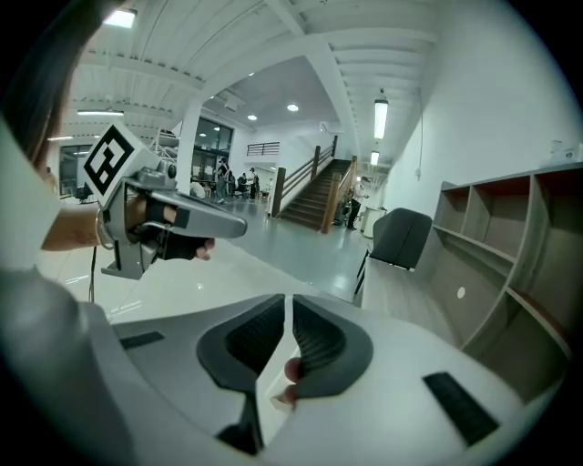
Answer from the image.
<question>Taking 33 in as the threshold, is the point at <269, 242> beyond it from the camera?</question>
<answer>yes</answer>
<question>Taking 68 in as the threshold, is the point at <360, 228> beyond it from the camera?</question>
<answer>yes</answer>
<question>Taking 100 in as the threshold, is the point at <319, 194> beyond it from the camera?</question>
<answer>yes</answer>
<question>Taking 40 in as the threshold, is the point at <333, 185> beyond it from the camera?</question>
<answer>yes</answer>
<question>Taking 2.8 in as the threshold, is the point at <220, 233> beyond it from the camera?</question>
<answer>yes</answer>
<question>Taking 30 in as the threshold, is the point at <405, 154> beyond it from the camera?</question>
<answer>yes</answer>
